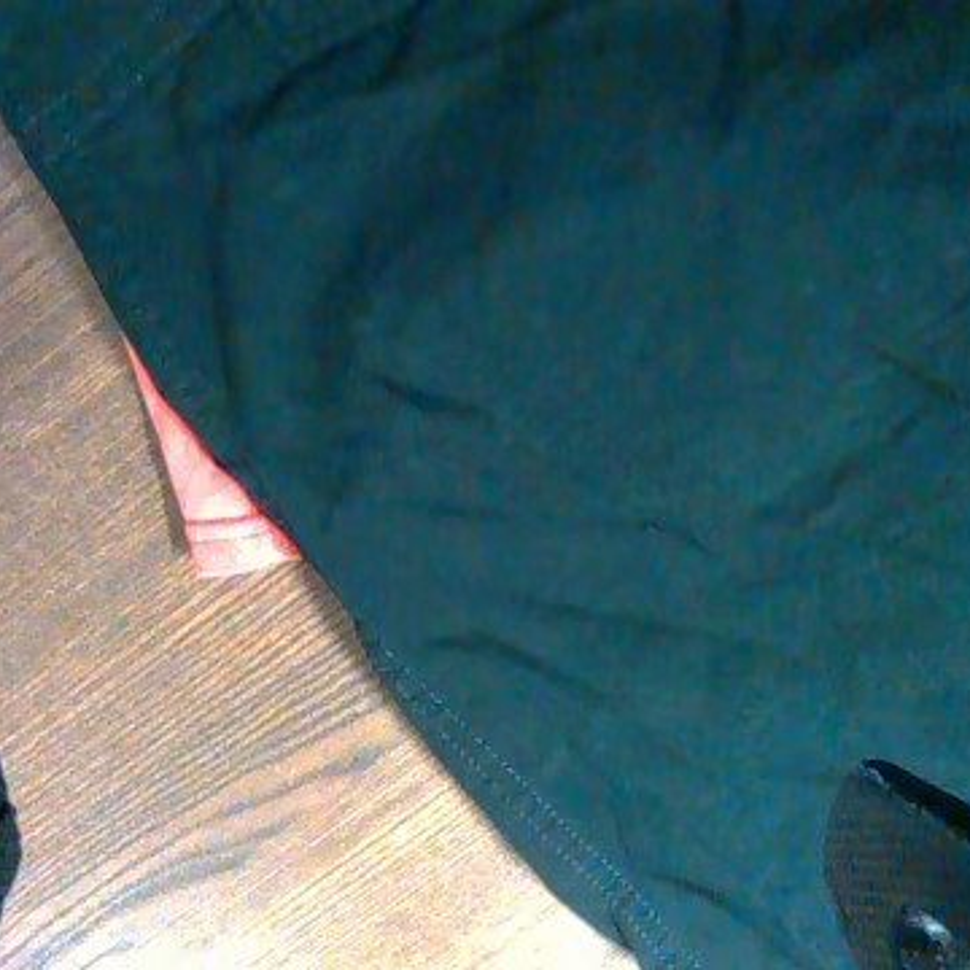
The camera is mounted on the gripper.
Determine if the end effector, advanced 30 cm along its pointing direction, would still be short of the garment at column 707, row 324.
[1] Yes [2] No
2
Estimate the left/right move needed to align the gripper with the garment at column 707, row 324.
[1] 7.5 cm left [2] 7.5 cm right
2
